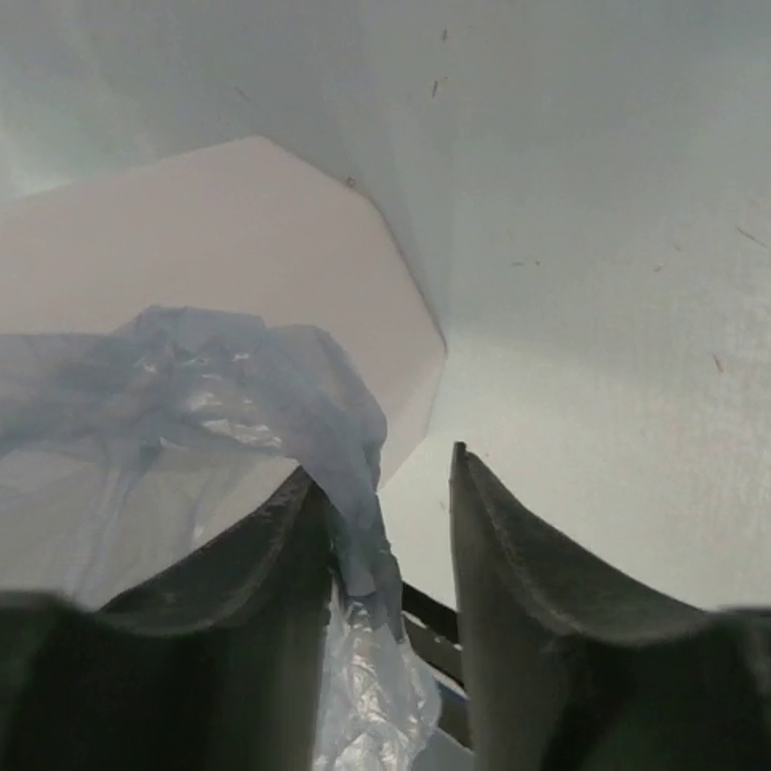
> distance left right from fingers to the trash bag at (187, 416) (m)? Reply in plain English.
For the fingers to line up with the trash bag, the hand should shift 0.047m left.
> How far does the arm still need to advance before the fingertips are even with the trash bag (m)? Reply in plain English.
The forward distance from the fingertips along the gripper's pointing direction to the trash bag is 0.014m.
